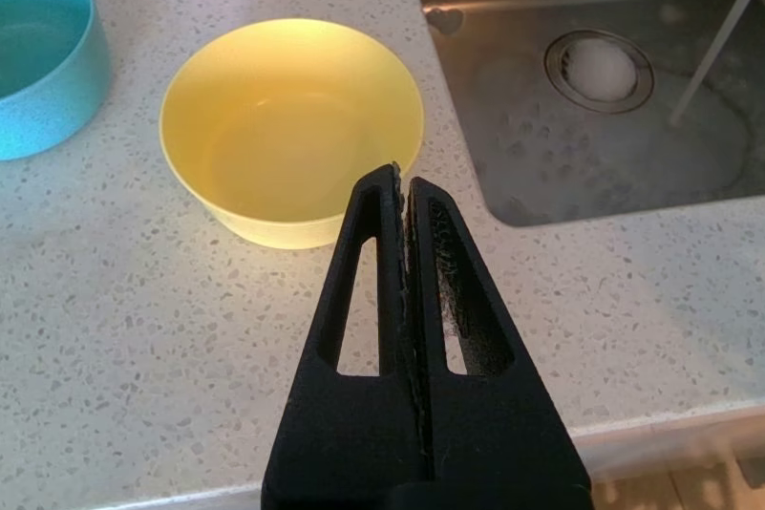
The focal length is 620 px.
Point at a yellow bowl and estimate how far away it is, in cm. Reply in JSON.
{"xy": [292, 127], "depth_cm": 33.3}
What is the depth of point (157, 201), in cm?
31.3
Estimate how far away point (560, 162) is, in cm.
57.1
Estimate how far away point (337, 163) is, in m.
0.318
